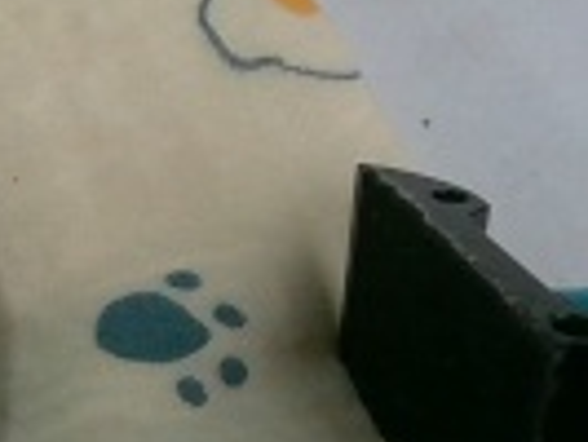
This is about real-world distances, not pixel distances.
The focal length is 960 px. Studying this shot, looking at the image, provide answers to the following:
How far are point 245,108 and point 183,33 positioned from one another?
0.044ft

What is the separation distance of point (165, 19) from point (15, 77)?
0.064 feet

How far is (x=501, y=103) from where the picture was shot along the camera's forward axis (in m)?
0.13

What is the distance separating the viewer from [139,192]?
102 mm

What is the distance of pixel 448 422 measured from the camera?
0.08 m

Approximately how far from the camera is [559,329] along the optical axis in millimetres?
73

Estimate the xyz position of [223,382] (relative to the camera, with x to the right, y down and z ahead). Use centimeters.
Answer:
(-0.7, 1.5, 9.3)

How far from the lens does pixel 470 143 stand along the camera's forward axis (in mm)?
129

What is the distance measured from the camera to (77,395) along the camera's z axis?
0.09 meters

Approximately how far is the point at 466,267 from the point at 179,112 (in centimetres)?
4.1

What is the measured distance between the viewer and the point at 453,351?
0.264 ft

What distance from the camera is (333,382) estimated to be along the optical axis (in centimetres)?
9.5

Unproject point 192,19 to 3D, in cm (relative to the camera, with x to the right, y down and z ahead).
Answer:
(-1.2, -2.4, 11.5)

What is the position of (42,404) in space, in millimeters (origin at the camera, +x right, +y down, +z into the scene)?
(-24, 17, 88)

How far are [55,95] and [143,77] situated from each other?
0.01 meters

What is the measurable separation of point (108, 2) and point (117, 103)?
0.02 metres

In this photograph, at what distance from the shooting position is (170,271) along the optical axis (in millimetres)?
98
